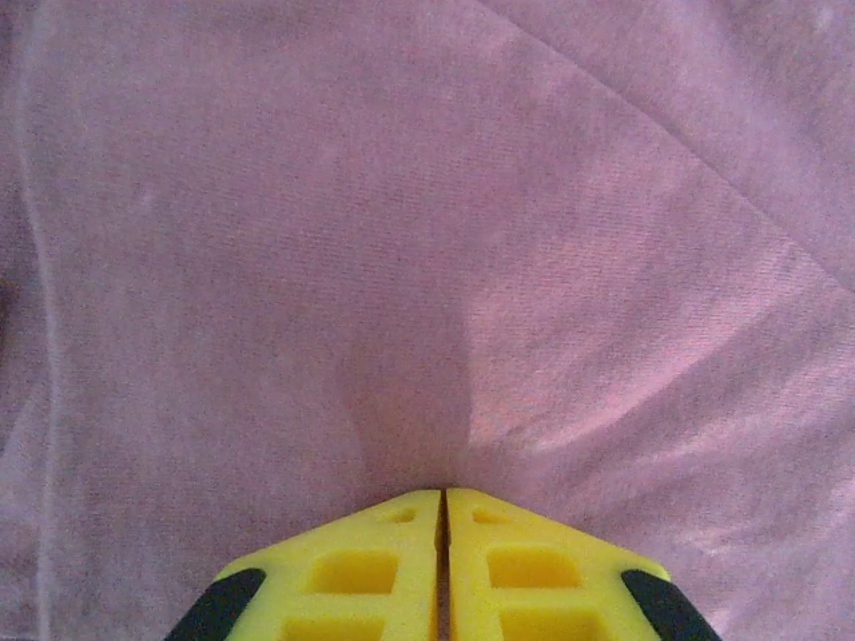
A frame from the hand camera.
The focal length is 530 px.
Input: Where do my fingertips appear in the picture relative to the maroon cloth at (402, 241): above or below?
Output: below
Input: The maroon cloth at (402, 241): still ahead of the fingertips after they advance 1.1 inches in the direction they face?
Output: no
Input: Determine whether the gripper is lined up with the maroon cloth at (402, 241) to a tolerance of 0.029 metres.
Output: no
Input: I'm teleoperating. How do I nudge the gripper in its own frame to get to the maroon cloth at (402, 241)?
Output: 0.3 inches to the left; 1.8 inches up; 0.6 inches forward
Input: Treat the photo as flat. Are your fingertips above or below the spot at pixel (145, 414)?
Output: below
